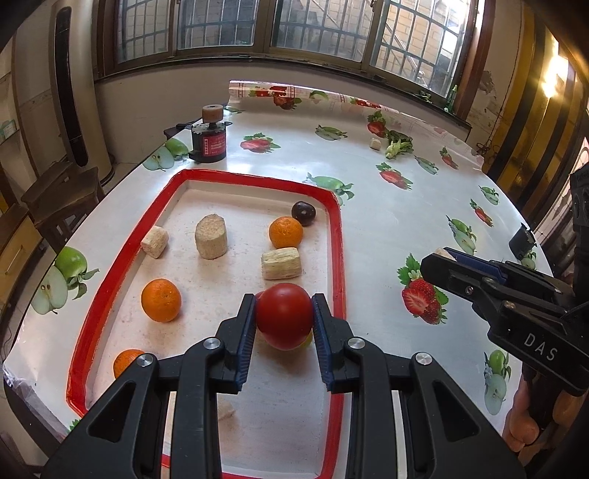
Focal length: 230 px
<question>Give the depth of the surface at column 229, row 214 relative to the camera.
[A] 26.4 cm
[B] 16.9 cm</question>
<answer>[A]</answer>
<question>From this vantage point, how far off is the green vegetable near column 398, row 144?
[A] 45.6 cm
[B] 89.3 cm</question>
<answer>[A]</answer>
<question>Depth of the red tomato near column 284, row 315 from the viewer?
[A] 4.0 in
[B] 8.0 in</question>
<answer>[A]</answer>
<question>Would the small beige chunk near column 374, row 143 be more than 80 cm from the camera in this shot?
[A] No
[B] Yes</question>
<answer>[A]</answer>
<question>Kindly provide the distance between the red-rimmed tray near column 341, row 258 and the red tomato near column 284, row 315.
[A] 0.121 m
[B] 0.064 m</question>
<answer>[A]</answer>
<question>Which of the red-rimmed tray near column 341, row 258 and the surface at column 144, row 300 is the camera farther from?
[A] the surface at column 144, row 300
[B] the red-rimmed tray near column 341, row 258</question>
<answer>[B]</answer>
